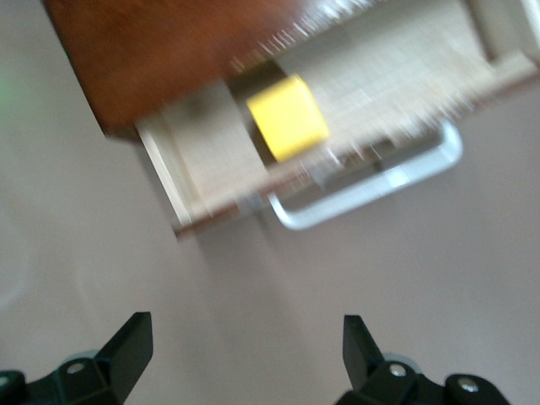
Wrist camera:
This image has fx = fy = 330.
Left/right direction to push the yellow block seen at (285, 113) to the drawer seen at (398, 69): right.
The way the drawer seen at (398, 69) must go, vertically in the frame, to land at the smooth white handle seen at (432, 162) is down.
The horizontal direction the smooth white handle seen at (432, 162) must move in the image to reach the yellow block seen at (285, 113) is left.
